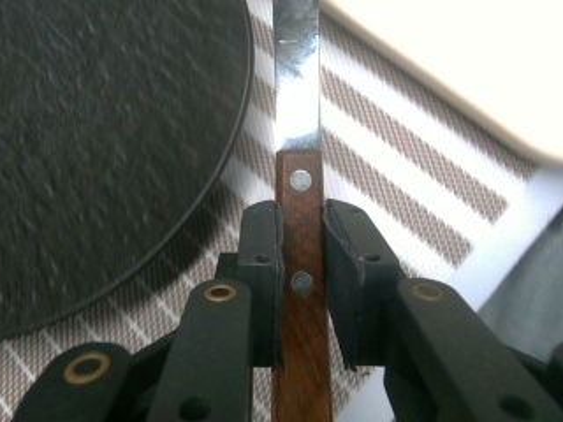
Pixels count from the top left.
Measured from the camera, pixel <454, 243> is 14.4 cm away.
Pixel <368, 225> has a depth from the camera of 8.6 cm.
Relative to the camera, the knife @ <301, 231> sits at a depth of 9.2 cm.
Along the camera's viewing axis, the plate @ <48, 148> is 14.8 cm out.
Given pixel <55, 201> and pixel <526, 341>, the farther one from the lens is pixel <526, 341>.
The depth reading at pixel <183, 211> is 12.7 cm.
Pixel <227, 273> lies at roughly 8.1 cm from the camera.
